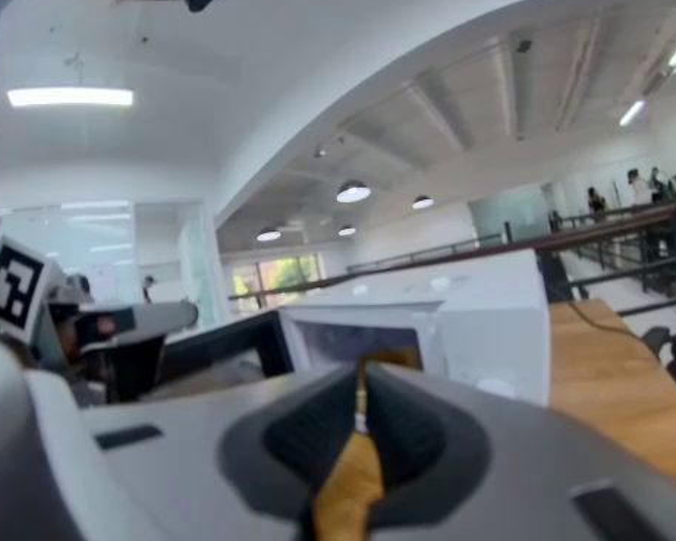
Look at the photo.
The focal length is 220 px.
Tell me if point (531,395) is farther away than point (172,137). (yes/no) no
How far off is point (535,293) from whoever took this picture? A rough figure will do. 13 cm
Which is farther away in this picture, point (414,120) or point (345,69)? point (414,120)
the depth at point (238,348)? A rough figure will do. 37 cm
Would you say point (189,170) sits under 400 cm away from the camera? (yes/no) yes
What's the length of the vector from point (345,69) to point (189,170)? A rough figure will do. 265 cm
